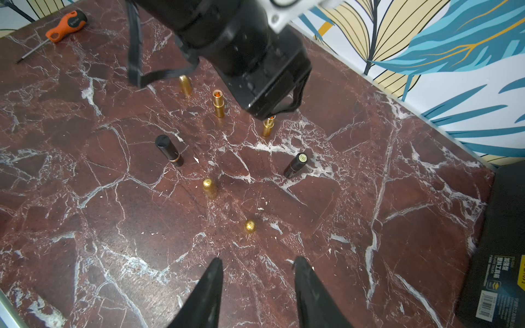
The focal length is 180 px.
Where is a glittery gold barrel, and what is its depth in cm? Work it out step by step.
Location: (217, 93)
Edges: (217, 89), (221, 117)
Size in the image = sqrt((221 - 217)^2 + (117 - 89)^2) = 28 px
Actual size: about 5.3 cm
Depth = focal length * actual size / size in the image = 180 * 5.3 / 28 = 34.1 cm
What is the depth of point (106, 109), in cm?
35.3
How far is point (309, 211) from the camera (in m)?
0.334
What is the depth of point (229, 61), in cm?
14.4
